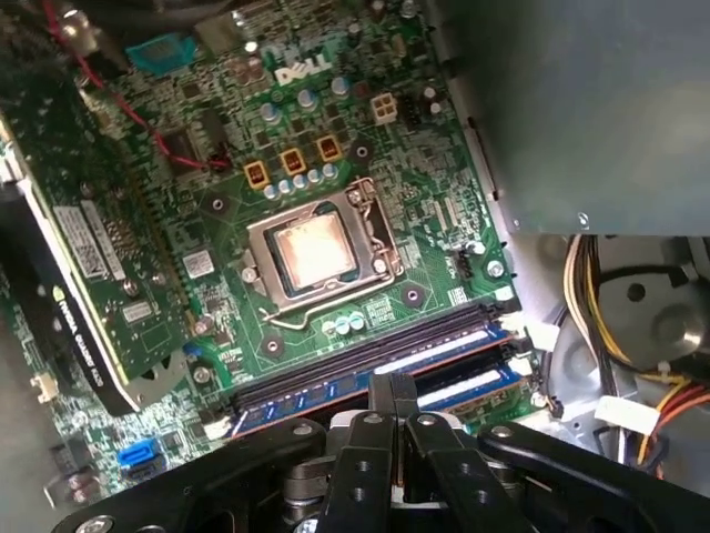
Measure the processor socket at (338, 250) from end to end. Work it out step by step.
Actual size ~ 7.3 cm
Edge pixels: (253, 286), (389, 229)
Size in the image = sqrt((389 - 253)**2 + (286 - 229)**2) = 147 px
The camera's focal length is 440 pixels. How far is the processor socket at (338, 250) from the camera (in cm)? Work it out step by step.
Distance from the camera = focal length * actual size / size in the image = 440 * 7.3 / 147 = 21.9 cm
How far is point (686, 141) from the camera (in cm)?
9.8
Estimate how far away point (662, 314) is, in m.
0.23
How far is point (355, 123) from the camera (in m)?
0.21
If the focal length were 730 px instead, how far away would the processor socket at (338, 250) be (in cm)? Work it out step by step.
Distance from the camera = focal length * actual size / size in the image = 730 * 7.3 / 147 = 36.3 cm
